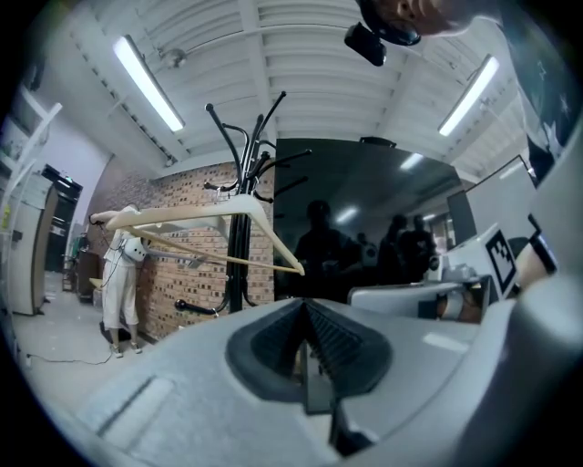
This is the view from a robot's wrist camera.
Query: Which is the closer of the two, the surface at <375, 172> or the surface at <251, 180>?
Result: The surface at <251, 180>.
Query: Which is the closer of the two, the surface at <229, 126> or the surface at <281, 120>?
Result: The surface at <229, 126>.
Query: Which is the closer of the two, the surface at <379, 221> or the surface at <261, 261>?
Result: The surface at <379, 221>.
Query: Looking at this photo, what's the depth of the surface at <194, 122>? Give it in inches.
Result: 47.9 inches.
